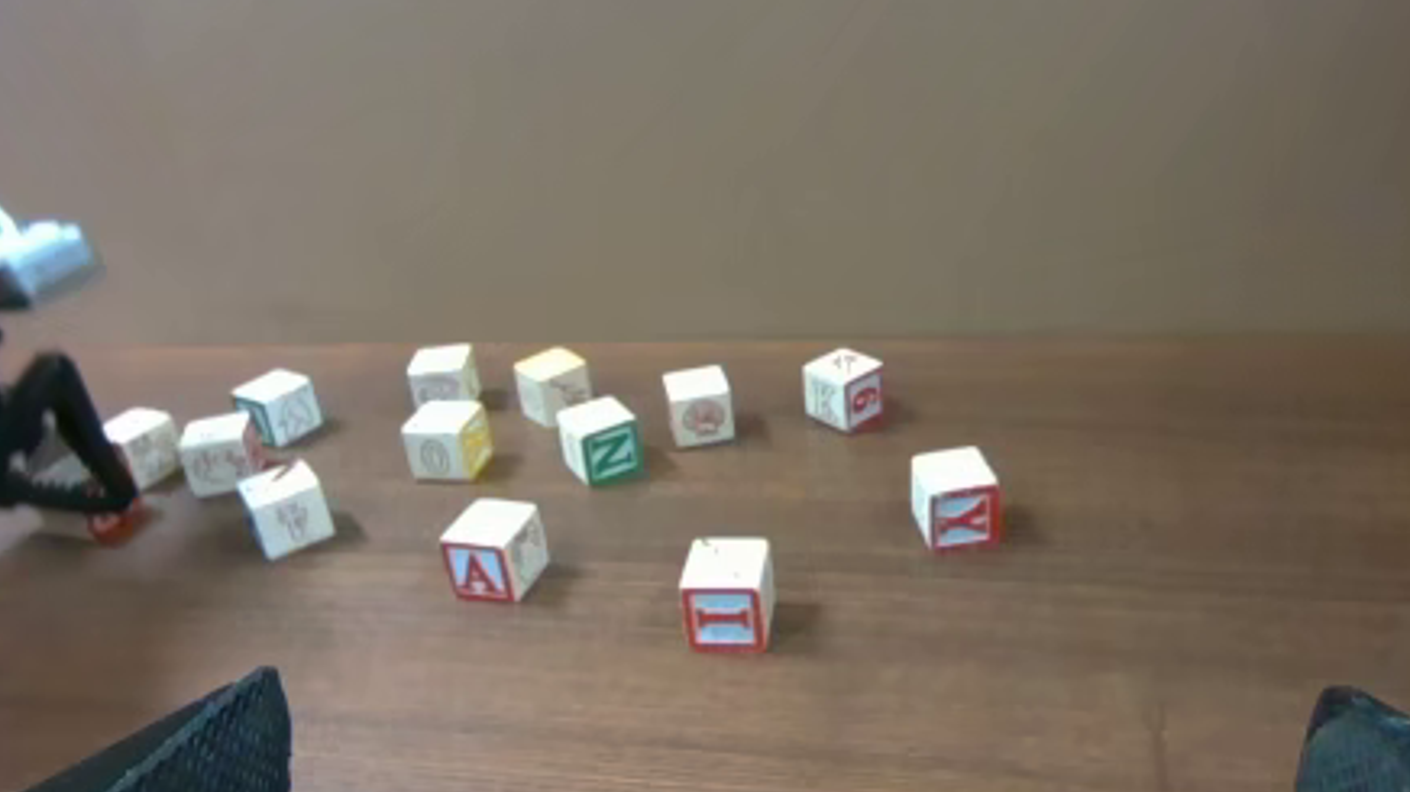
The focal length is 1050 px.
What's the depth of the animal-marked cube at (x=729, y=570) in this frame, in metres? Roughly 0.382 m.
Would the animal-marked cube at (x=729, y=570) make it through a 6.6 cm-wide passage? Yep
